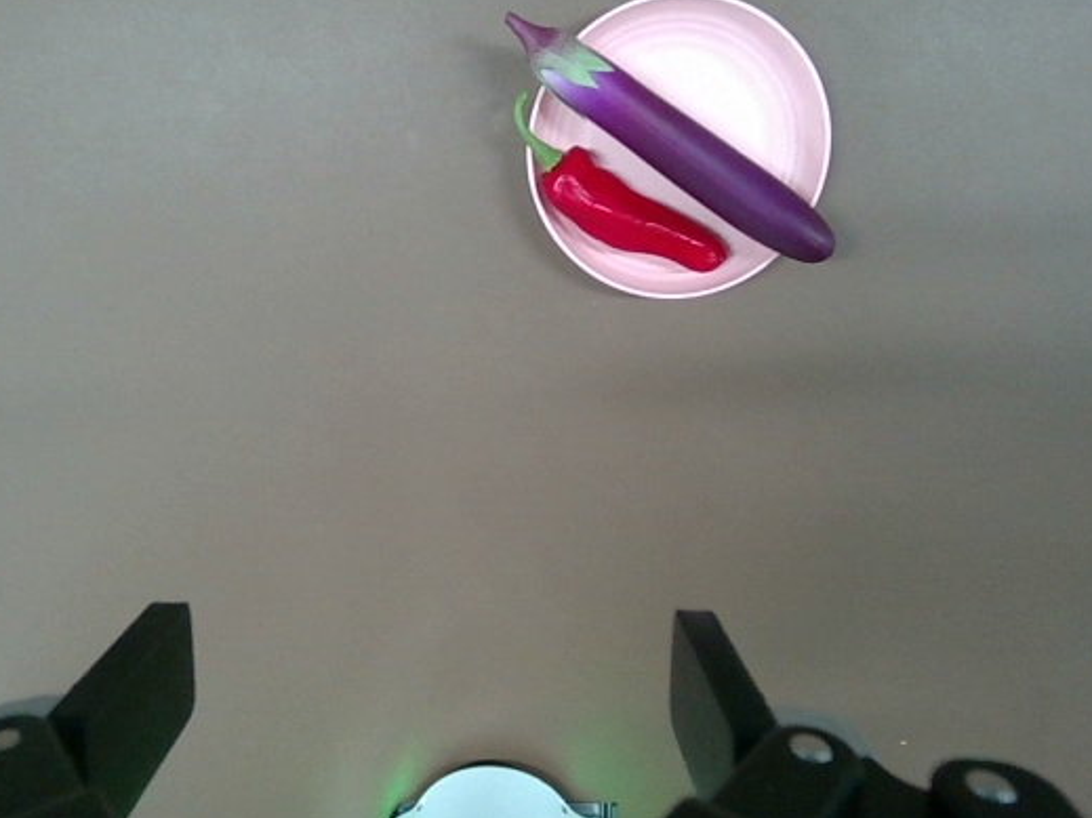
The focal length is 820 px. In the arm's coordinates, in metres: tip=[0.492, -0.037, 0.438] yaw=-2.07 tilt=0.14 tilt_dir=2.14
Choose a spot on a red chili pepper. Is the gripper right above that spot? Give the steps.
Red chili pepper: at (600, 205)
Where the gripper would land: (512, 304)
Error right in the image ≈ 0.061 m
Error up in the image ≈ 0.073 m
Image right, in the arm's axes = (cos(yaw), sin(yaw)) = (cos(-2.07), sin(-2.07)) = (-0.479, -0.878)
Image up, in the arm's axes = (-sin(yaw), cos(yaw)) = (0.878, -0.479)
Move = error right · image right + error up · image up = 0.061 · (-0.479, -0.878) + 0.073 · (0.878, -0.479) = (0.035, -0.089) m
New position = tip + move = (0.492, -0.037) + (0.035, -0.089) = (0.527, -0.126) m
Distance to move = √(0.035² + (-0.089)²) = 0.096 m
Lined up (within 0.02 m)? 0.096 ≥ 0.02, so no
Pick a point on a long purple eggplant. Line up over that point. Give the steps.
Long purple eggplant: at (668, 139)
Where the gripper would land: (512, 304)
Error right in the image ≈ 0.100 m
Error up in the image ≈ 0.113 m
Image right, in the arm's axes = (cos(yaw), sin(yaw)) = (cos(-2.07), sin(-2.07)) = (-0.479, -0.878)
Image up, in the arm's axes = (-sin(yaw), cos(yaw)) = (0.878, -0.479)
Move = error right · image right + error up · image up = 0.100 · (-0.479, -0.878) + 0.113 · (0.878, -0.479) = (0.051, -0.142) m
New position = tip + move = (0.492, -0.037) + (0.051, -0.142) = (0.543, -0.179) m
Distance to move = √(0.051² + (-0.142)²) = 0.151 m
Lined up before moving (within 0.02 m)? 0.151 ≥ 0.02, so no
